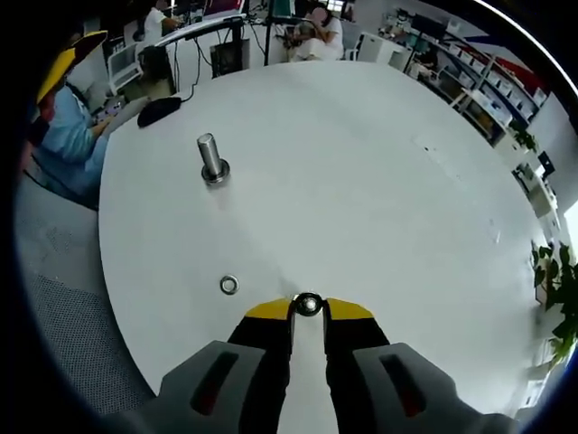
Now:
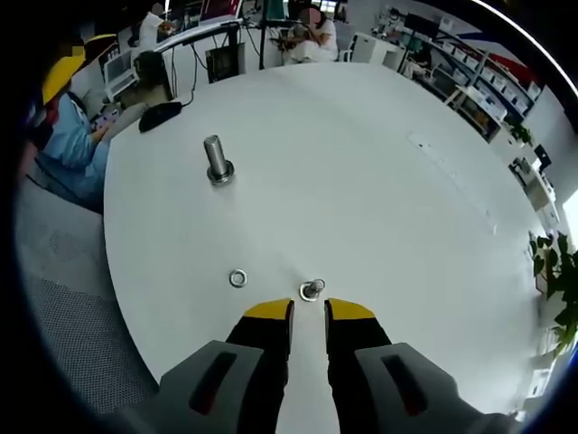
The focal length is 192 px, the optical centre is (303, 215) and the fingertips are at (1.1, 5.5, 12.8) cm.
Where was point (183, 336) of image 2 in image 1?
[175, 341]
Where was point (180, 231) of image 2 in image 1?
[172, 233]
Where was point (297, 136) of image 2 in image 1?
[298, 136]
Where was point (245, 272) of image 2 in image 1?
[237, 279]
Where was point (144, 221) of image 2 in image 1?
[138, 221]
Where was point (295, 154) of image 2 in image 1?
[295, 154]
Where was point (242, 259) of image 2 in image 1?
[234, 265]
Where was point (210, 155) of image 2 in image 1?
[204, 154]
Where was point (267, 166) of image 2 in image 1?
[264, 166]
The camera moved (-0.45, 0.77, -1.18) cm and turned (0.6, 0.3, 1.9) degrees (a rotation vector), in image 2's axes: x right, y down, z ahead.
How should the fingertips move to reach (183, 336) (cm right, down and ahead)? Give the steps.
Same point in image 1: (175, 341)
Lens distortion: too large to triangulate
Estimated depth ≈ 13.8 cm
Right of the camera ≈ -12.3 cm
Down from the camera ≈ 12.5 cm
Offset = (right, down, depth) − fingertips = (-12.3, 12.5, 13.8) − (1.1, 5.5, 12.8) = (-13.4, 7.0, 1.0) cm
Between the fingers? no
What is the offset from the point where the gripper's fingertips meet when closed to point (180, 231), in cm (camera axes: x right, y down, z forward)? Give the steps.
Same point in image 1: (172, 233)
Lens distortion: too large to triangulate
Estimated depth ≈ 19.3 cm
Right of the camera ≈ -14.6 cm
Down from the camera ≈ 1.9 cm
Offset = (right, down, depth) − fingertips = (-14.6, 1.9, 19.3) − (1.1, 5.5, 12.8) = (-15.7, -3.6, 6.5) cm
Between the fingers? no
